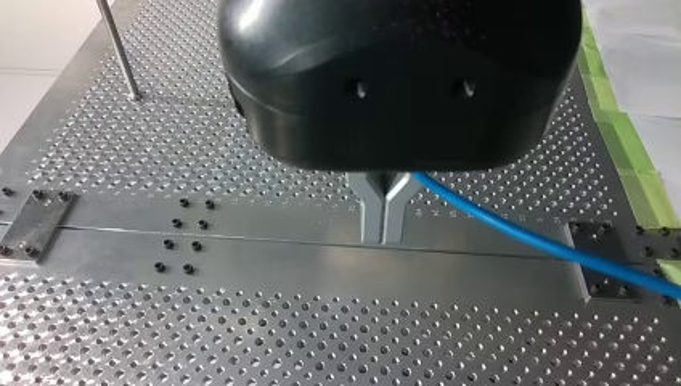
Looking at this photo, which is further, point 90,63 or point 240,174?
point 90,63

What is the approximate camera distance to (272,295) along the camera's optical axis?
0.50m

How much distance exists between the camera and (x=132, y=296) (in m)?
0.49

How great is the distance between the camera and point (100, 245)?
0.54 meters

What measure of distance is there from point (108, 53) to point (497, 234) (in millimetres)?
647

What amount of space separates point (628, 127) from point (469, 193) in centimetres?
27.5

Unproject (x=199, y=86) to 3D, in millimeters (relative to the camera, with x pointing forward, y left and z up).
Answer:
(723, 216, 181)

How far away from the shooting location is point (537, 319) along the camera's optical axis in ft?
1.60

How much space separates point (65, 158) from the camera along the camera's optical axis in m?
0.62

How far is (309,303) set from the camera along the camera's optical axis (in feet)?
1.62

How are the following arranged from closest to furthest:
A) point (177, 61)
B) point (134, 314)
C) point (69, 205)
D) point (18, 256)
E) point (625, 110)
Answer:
point (134, 314) < point (18, 256) < point (69, 205) < point (625, 110) < point (177, 61)

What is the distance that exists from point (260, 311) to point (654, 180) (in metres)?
0.51

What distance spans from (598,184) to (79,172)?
0.64 metres

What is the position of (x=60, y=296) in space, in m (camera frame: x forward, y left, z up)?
(0.494, 0.288, -0.089)

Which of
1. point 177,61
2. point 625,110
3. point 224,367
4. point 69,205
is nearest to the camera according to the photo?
point 224,367

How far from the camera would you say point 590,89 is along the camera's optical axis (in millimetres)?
740

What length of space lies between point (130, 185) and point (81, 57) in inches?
12.23

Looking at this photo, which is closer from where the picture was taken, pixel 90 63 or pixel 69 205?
pixel 69 205

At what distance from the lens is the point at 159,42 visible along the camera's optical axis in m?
0.80

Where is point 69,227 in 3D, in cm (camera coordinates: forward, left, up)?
(55.0, 31.0, -2.2)

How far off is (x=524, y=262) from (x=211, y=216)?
35.5 cm

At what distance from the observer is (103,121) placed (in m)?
0.67

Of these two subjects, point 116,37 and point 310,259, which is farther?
point 116,37
